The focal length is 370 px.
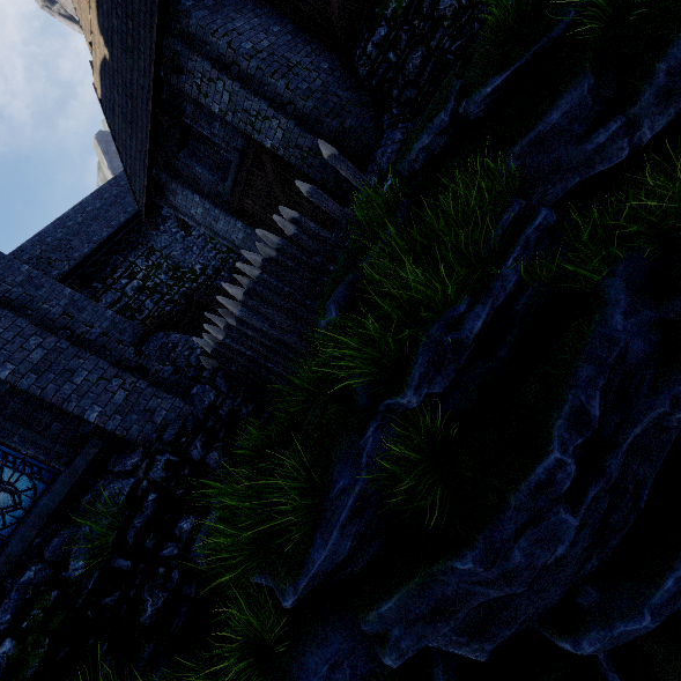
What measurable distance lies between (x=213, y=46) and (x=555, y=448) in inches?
401

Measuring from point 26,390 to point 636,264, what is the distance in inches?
342

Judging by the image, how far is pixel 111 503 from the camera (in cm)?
565

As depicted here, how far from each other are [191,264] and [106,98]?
483 inches

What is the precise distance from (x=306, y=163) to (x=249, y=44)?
2811 millimetres

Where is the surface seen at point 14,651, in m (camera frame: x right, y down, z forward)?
(-3.89, 3.70, 4.40)

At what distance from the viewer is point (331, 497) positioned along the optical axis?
4012mm

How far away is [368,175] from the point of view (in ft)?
29.9

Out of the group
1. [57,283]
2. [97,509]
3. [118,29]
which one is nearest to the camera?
[97,509]

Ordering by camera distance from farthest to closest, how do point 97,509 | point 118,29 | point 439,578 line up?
point 118,29
point 97,509
point 439,578

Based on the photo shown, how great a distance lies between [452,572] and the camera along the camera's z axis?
3324mm

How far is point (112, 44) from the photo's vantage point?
9463 millimetres

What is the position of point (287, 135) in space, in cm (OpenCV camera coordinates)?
(-134, -510, 901)

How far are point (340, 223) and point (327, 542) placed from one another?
28.4 ft

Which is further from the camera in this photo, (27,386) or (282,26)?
(282,26)

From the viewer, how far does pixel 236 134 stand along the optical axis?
958 cm

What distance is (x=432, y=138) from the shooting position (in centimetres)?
596

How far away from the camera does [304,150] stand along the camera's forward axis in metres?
9.18

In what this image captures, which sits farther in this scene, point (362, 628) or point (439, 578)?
point (362, 628)

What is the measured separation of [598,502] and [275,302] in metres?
5.41

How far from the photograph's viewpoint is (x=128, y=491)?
5.78 m

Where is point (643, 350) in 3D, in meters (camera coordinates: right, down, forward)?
(2.87, 0.09, 3.62)
